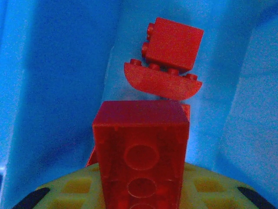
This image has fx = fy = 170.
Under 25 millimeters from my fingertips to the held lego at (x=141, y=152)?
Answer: no
